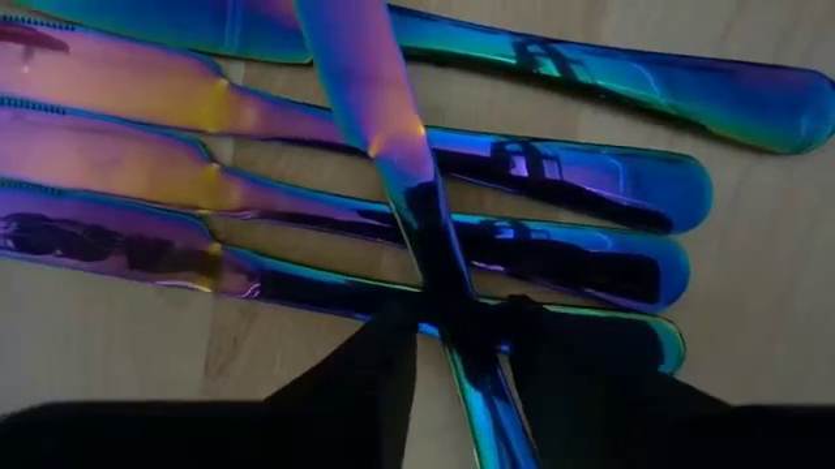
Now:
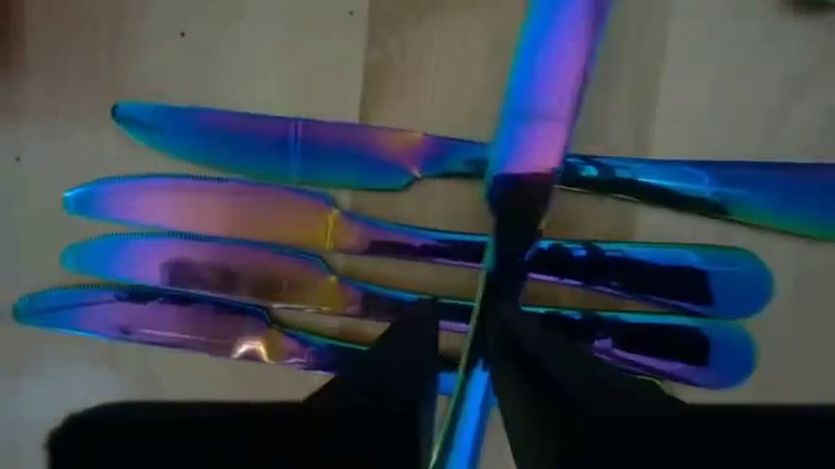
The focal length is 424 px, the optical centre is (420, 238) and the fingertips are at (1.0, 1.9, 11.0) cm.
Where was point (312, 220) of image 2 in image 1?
[195, 93]
